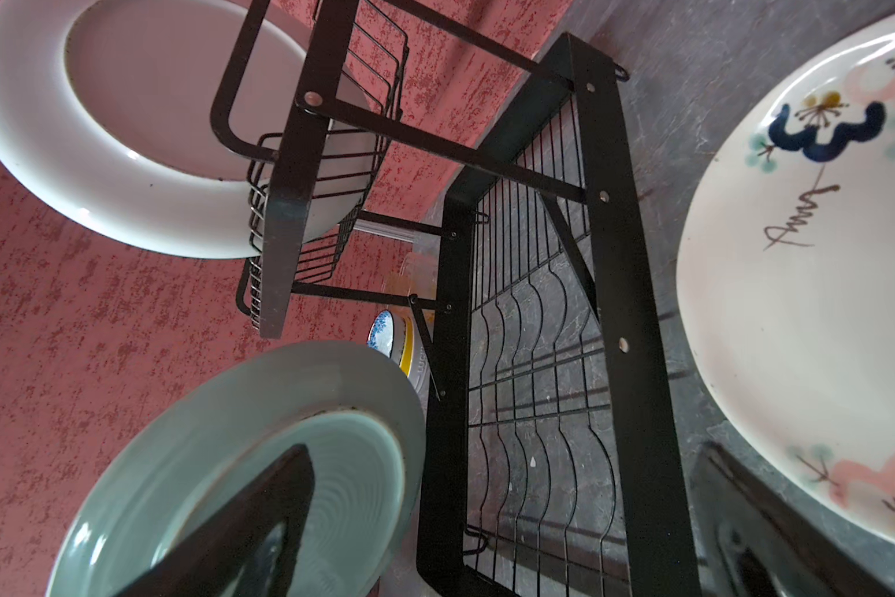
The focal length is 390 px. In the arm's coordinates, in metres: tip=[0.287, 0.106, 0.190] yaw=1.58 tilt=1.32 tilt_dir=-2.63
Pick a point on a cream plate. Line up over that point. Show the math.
Cream plate: pixel (101, 50)
Going straight down, the gripper lands at: (840, 476)
Offset right in the image ≈ -0.121 m
Offset up in the image ≈ 0.194 m
Image right, in the arm's axes = (cos(yaw), sin(yaw)) = (cos(1.58), sin(1.58)) = (-0.009, 1.000)
Image up, in the arm's axes = (-sin(yaw), cos(yaw)) = (-1.000, -0.009)
Move = offset right · image right + offset up · image up = -0.121 · (-0.009, 1.000) + 0.194 · (-1.000, -0.009) = (-0.193, -0.123) m
Target = tip + move = (0.287, 0.106) + (-0.193, -0.123) = (0.094, -0.017) m
Length of the move = √((-0.193)² + (-0.123)²) = 0.229 m
Lined up already (within 0.02 m)? 0.229 ≥ 0.02, so no
